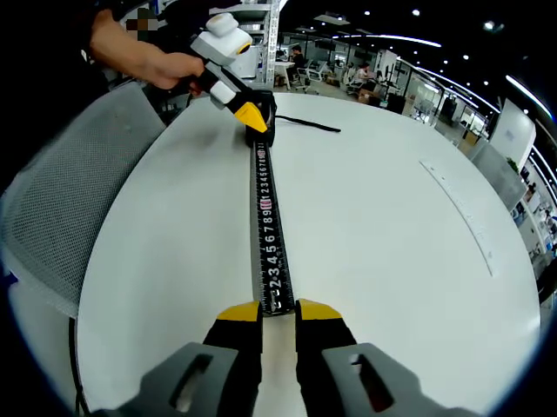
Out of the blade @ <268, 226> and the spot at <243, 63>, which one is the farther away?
the spot at <243, 63>
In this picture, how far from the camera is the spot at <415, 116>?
363.6 centimeters
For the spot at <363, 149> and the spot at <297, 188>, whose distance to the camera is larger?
the spot at <363, 149>
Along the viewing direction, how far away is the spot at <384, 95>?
355.7 centimeters
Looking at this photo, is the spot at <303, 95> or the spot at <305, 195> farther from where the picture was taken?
the spot at <303, 95>
